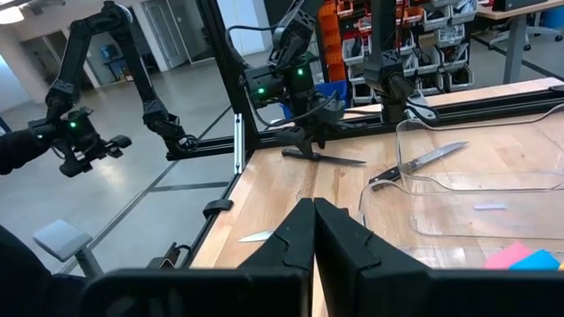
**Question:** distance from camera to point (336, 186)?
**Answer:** Around 55.4 centimetres.

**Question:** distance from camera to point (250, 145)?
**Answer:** Around 77.0 centimetres.

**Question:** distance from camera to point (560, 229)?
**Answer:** Around 35.4 centimetres.

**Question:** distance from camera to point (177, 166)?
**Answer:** Around 302.9 centimetres.

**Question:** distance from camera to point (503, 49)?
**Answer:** Around 326.7 centimetres.

